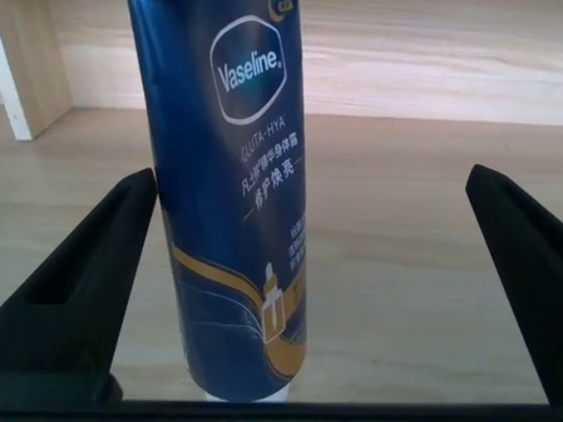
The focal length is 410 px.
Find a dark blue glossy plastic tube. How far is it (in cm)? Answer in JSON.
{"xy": [216, 23], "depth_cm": 8.9}
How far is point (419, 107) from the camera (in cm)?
47.1
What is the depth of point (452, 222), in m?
0.314
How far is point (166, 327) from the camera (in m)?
0.224
